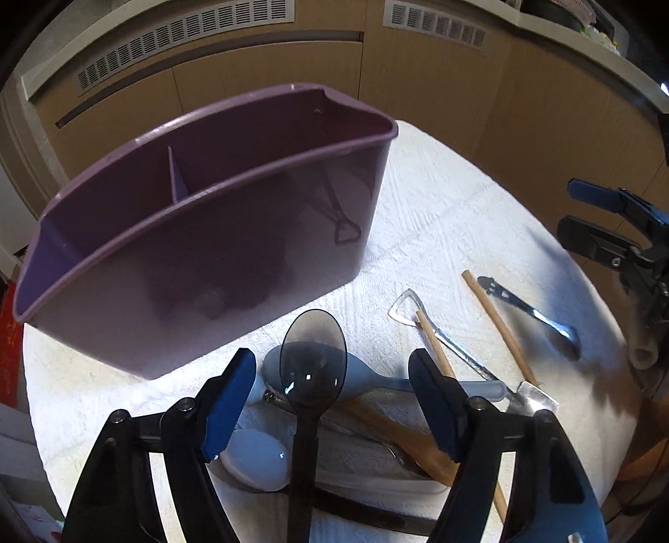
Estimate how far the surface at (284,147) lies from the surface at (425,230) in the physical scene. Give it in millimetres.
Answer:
131 mm.
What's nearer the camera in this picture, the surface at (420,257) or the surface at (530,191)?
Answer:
The surface at (420,257).
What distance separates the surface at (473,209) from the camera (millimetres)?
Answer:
226 mm.
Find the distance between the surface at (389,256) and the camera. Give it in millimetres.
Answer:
189 mm.
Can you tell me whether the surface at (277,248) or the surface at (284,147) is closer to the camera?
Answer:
The surface at (277,248).
